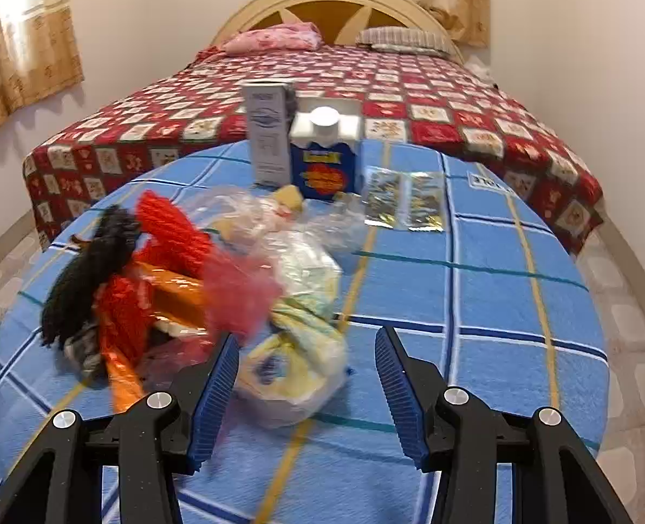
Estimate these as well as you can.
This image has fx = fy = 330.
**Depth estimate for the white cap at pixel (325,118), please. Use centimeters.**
That's 32.8 cm.

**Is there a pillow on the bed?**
Yes, there is.

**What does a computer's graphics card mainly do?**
It produces the images that are shown on the screen.

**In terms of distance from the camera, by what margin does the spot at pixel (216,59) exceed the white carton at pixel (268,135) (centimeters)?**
144.9 cm farther.

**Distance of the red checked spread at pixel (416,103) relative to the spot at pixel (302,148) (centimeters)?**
Around 49.0 cm.

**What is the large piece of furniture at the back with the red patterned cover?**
A bed.

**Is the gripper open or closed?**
It is open.

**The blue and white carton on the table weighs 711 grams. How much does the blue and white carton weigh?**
The blue and white carton weighs 711 grams.

